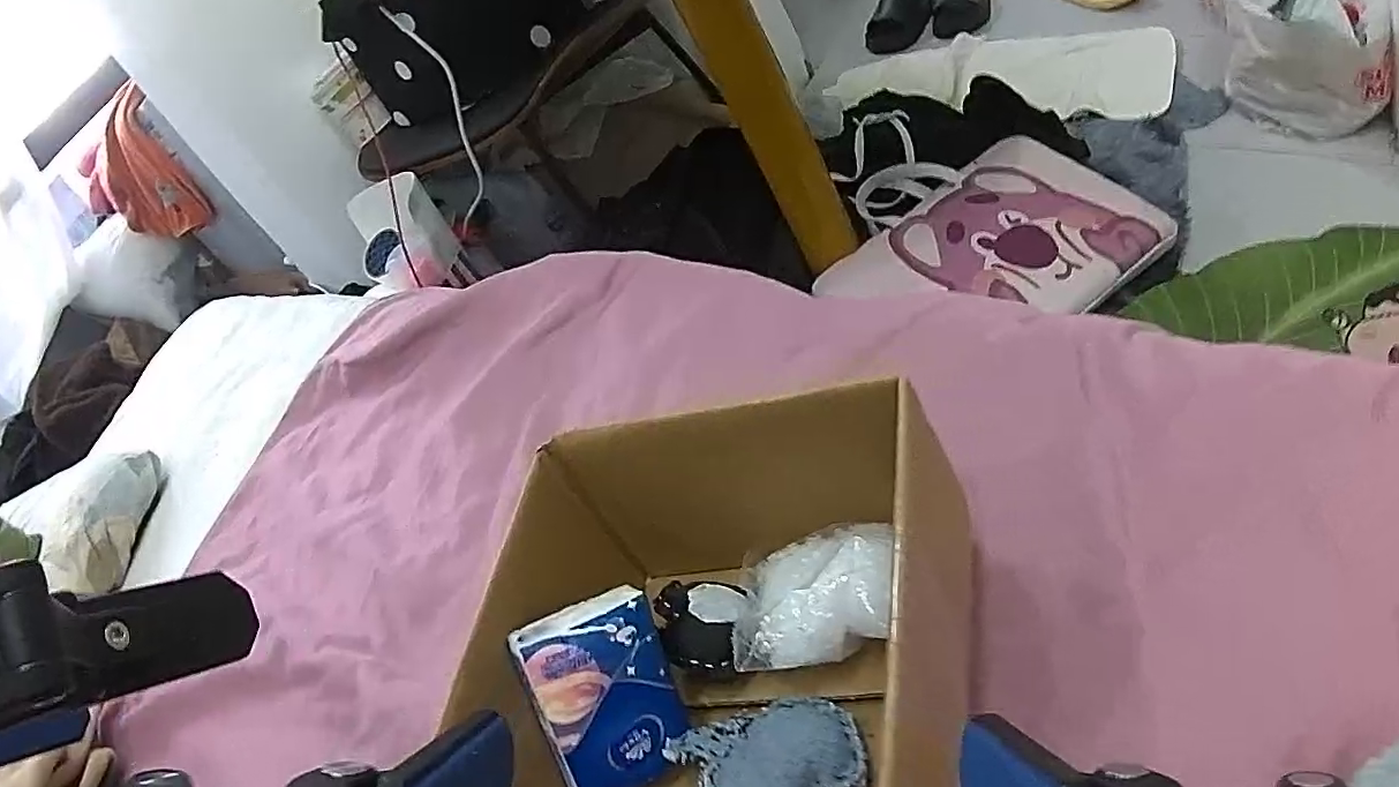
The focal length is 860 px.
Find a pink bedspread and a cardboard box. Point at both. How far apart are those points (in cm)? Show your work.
Pink bedspread: at (1217, 544), depth ≈ 28.6 cm
Cardboard box: at (653, 502), depth ≈ 35.4 cm
Gap in the image plane ≈ 21.5 cm
Depth gap = 35.4 - 28.6 = 6.8 cm
Distance = √(gap in the image plane² + depth gap²) = √(21.5² + 6.8²) = 22.5 cm
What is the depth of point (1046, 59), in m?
1.284
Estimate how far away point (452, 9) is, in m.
1.002
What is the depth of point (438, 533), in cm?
49.2
